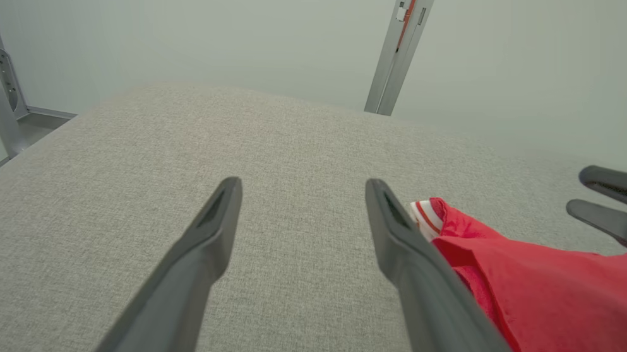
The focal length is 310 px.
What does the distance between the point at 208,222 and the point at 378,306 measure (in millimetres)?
166

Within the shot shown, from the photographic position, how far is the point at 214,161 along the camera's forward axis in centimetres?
30.0

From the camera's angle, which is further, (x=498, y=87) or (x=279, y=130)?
(x=498, y=87)

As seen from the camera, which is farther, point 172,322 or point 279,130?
point 279,130

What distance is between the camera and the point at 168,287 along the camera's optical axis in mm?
66

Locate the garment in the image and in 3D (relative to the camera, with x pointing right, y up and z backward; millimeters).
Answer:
(572, 308), at (150, -77, -182)

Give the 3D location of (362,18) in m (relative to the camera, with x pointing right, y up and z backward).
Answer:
(0.107, 0.350, -0.682)

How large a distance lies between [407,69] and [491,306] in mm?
660

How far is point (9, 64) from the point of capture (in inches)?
29.72

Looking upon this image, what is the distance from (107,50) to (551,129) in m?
1.149

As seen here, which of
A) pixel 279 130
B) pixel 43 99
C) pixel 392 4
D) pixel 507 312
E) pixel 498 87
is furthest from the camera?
pixel 43 99

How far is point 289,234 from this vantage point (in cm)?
24.4

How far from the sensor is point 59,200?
0.232 metres

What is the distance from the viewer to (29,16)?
0.694 meters

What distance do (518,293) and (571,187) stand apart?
0.968ft

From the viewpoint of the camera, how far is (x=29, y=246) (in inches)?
7.72

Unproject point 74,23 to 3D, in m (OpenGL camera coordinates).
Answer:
(-0.593, 0.379, -0.702)

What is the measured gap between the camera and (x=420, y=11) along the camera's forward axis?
0.668 metres
